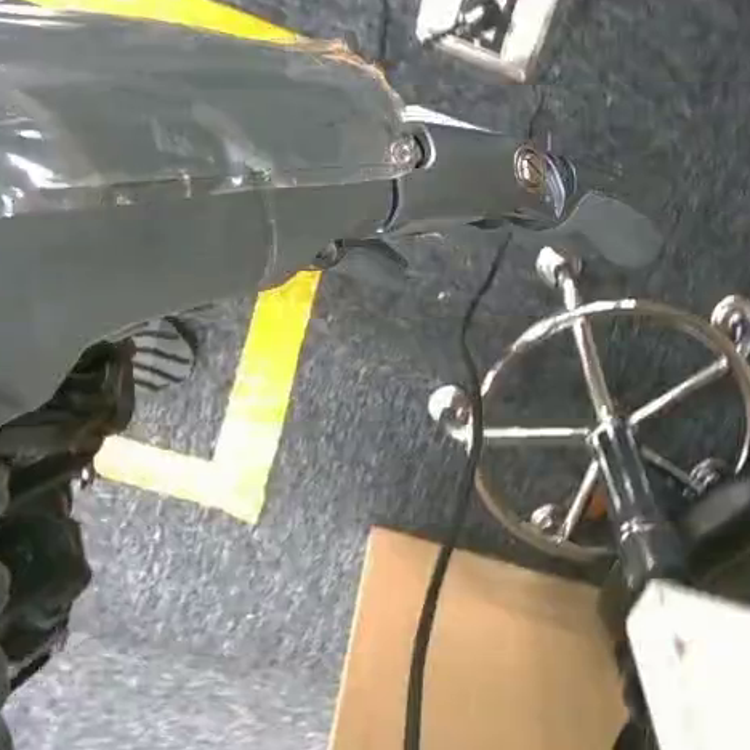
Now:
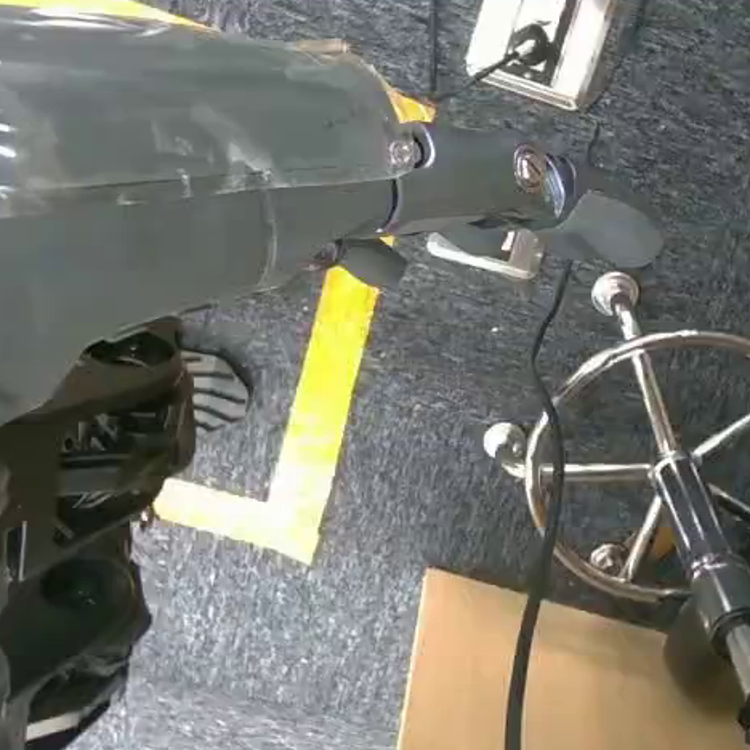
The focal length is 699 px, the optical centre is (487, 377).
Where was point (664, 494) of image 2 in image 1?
[600, 458]
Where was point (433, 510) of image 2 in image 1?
[378, 471]
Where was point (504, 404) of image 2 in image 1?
[448, 368]
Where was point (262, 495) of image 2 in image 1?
[207, 455]
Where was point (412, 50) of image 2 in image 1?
[362, 11]
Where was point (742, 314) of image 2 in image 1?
[681, 287]
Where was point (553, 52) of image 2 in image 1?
[503, 20]
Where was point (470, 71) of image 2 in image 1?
[420, 35]
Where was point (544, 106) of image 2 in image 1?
[493, 75]
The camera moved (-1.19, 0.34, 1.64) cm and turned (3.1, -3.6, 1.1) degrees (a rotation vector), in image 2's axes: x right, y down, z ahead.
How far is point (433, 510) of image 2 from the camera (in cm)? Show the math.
Same point in image 1: (378, 471)
Lens distortion: small
Without the rotation = (378, 471) rotated by (-3.1, 3.6, -1.1) degrees = (424, 511)
Shift in x = 424 - 433 = -9 px, too small to triangulate
Depth ≈ 85.0 cm
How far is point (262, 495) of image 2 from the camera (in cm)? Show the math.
Same point in image 1: (207, 455)
Lens distortion: small
Without the rotation = (207, 455) rotated by (-3.1, 3.6, -1.1) degrees = (257, 496)
Shift in x = 257 - 262 = -5 px, too small to triangulate
Depth ≈ 84.4 cm
